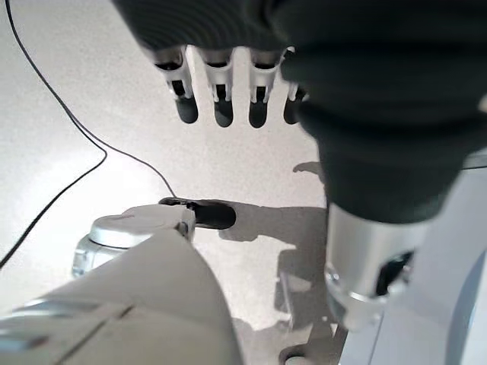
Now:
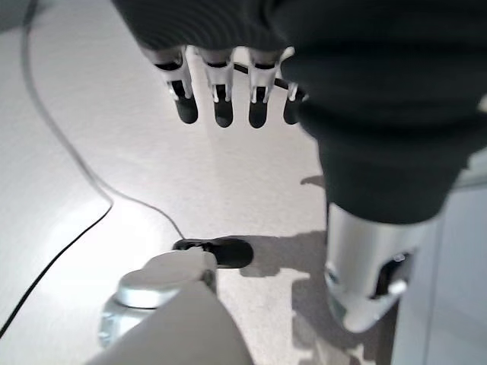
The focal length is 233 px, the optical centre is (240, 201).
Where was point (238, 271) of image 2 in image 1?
[220, 232]
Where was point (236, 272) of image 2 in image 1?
[218, 233]
